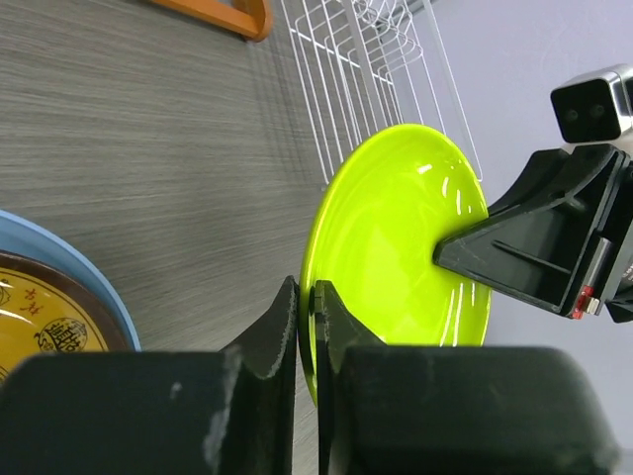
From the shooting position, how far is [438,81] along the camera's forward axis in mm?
775

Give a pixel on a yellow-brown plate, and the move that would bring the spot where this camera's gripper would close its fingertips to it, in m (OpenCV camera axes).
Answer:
(35, 322), offset (-0.144, 0.025, 0.051)

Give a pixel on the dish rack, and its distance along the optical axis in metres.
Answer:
(361,59), 0.384 metres

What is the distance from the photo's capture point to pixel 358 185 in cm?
16.8

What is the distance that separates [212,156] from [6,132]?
149mm

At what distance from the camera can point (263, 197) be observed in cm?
38.4

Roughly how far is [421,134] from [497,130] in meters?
0.641

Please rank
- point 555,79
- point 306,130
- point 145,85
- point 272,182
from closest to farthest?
point 145,85, point 272,182, point 306,130, point 555,79

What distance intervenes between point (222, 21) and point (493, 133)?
1.828 ft

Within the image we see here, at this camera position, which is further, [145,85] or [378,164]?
[145,85]

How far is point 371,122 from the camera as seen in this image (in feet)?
2.016

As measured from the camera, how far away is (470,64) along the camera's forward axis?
737 mm

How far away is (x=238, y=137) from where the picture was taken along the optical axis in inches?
14.89

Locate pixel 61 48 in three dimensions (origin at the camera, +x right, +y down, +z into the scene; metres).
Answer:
(-0.177, -0.132, 0.265)

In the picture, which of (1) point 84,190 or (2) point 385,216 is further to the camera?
(1) point 84,190

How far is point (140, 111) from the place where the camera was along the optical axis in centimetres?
30.1

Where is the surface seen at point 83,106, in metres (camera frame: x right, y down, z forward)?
(-0.162, -0.092, 0.267)

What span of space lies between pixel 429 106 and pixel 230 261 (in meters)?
0.624

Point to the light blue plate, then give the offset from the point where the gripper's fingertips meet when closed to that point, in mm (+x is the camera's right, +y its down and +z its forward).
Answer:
(91, 273), offset (-124, 1, 68)

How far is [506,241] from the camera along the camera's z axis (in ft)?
0.717

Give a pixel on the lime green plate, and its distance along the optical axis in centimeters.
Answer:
(396,247), 19.6 centimeters
